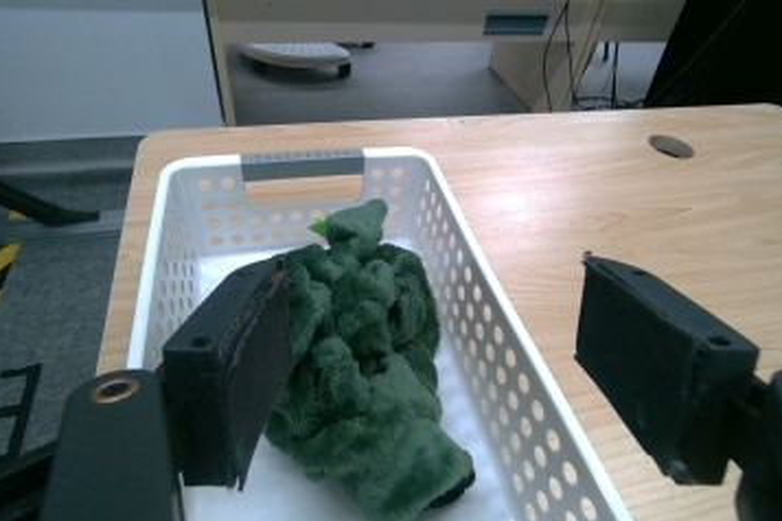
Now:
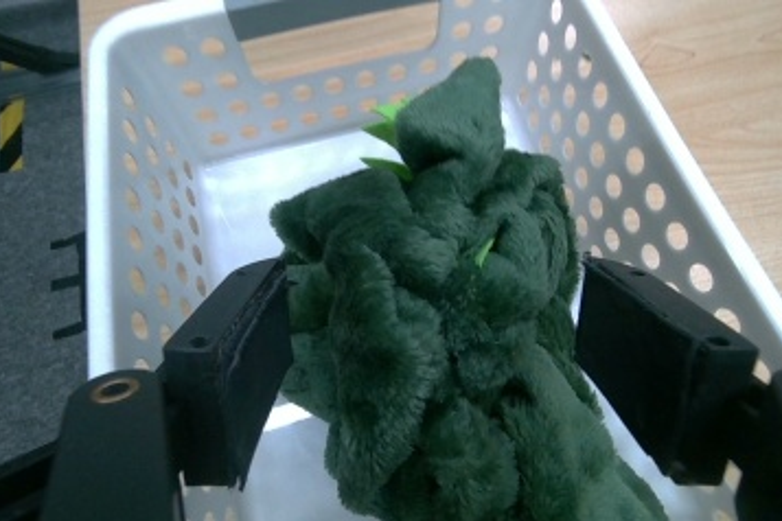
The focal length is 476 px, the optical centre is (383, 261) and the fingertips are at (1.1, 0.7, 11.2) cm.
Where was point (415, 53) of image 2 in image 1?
[348, 202]
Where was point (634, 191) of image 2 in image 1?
[469, 293]
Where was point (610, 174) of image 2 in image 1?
[459, 285]
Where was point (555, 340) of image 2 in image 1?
[416, 365]
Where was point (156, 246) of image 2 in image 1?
[170, 300]
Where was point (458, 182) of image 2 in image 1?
[353, 247]
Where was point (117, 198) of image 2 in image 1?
[159, 258]
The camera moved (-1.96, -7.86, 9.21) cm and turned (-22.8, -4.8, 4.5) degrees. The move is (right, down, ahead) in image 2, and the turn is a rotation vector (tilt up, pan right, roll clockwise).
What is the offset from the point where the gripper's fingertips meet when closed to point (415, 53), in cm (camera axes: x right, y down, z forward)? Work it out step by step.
In image 1: (348, 202)
Lens distortion: small
Corrected for the turn = (348, 202) rotated by (22.8, 4.8, -4.5) degrees = (373, -10)
Parallax in y = -10 − 53 = -63 px
Pixels from centre = -10 − 261 = -271 px
Depth = (focal length × move down − pixels from centre × move ahead) ÷ parallax = (476 × (-7.86) − (-271) × 9.21) ÷ (-63) = (-3741.36 − (-2495.91)) ÷ (-63) = -1245.45 ÷ (-63) = 19.8 cm
Right of the camera = (x − centre x) × depth ÷ focal length = (415 − 383) × 19.8 ÷ 476 = 1.3 cm
Down from the camera = (y − centre y) × depth ÷ focal length = (53 − 261) × 19.8 ÷ 476 = -8.7 cm
From the fingertips = (right, down, depth) − fingertips = (1.3, -8.7, 19.8) − (1.1, 0.7, 11.2) = (0.2, -9.4, 8.6) cm
Would the fingertips close on that exact spot? no
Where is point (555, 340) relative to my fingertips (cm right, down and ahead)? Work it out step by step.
In image 1: (416, 365)
Lens distortion: small
Corrected for the turn = (416, 365) rotated by (22.8, 4.8, -4.5) degrees = (457, 169)
Parallax in y = 169 − 340 = -171 px
Pixels from centre = 169 − 261 = -92 px
Depth = (focal length × move down − pixels from centre × move ahead) ÷ parallax = (476 × (-7.86) − (-92) × 9.21) ÷ (-171) = (-3741.36 − (-847.32)) ÷ (-171) = -2894.04 ÷ (-171) = 16.9 cm
Right of the camera = (x − centre x) × depth ÷ focal length = (555 − 383) × 16.9 ÷ 476 = 6.1 cm
Down from the camera = (y − centre y) × depth ÷ focal length = (340 − 261) × 16.9 ÷ 476 = 2.8 cm
From the fingertips = (right, down, depth) − fingertips = (6.1, 2.8, 16.9) − (1.1, 0.7, 11.2) = (5.0, 2.1, 5.7) cm
Would the fingertips close on that exact spot? no
